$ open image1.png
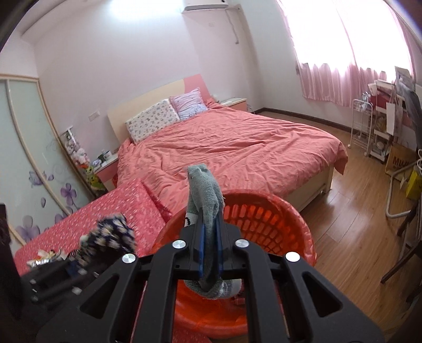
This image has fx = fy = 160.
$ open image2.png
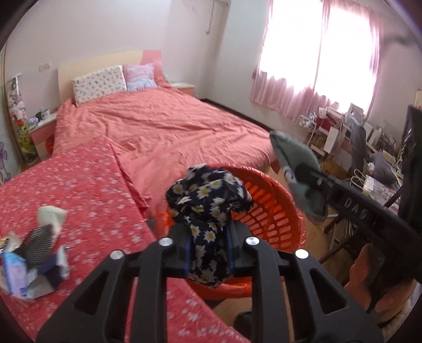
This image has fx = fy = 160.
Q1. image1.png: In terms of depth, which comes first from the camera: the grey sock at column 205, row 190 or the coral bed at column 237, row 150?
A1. The grey sock

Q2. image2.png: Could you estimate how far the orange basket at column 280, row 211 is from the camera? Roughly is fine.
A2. 1 foot

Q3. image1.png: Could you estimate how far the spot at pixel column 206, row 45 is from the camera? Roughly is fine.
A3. 6 feet

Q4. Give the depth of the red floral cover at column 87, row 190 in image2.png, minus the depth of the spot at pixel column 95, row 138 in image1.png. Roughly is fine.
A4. -5 feet

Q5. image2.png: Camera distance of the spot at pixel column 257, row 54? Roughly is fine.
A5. 6 feet

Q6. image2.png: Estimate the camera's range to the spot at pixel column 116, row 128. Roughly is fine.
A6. 3 feet

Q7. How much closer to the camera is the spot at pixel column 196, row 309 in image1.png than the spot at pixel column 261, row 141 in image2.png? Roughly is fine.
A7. 3 feet

